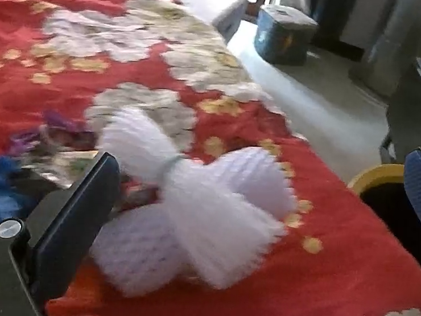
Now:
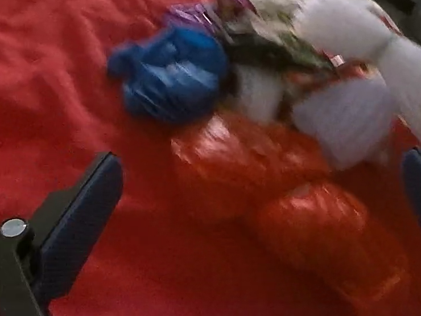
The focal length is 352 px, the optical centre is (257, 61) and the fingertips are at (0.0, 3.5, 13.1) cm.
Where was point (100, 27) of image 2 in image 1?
out of view
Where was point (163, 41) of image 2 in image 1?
out of view
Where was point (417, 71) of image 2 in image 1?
[194, 197]
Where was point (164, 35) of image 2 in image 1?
out of view
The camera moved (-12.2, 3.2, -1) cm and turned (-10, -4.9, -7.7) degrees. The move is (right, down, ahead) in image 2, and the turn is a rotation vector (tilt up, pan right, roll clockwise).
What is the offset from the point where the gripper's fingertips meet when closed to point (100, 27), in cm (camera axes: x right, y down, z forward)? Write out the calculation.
In image 1: out of view, so can't triangulate
Estimated depth: about 23.3 cm
Right of the camera: about -11.2 cm
Down from the camera: about -2.5 cm
Offset = (right, down, depth) - fingertips = (-11.2, -2.5, 23.3) - (0.0, 3.5, 13.1) = (-11.2, -6.0, 10.2) cm
Between the fingers? no
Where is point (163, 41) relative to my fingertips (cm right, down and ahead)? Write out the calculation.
In image 1: out of view, so can't triangulate
Estimated depth: about 22.2 cm
Right of the camera: about -6.1 cm
Down from the camera: about -1.3 cm
Offset = (right, down, depth) - fingertips = (-6.1, -1.3, 22.2) - (0.0, 3.5, 13.1) = (-6.1, -4.8, 9.1) cm
Between the fingers? no
